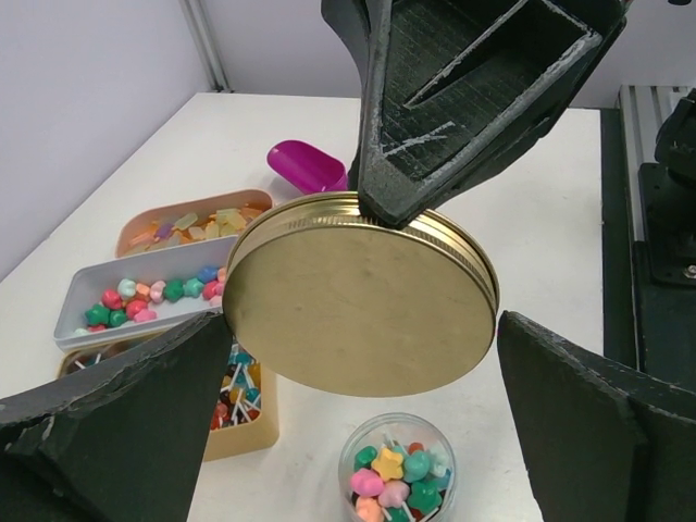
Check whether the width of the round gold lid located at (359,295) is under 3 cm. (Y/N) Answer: N.
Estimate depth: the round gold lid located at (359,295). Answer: 131 mm.
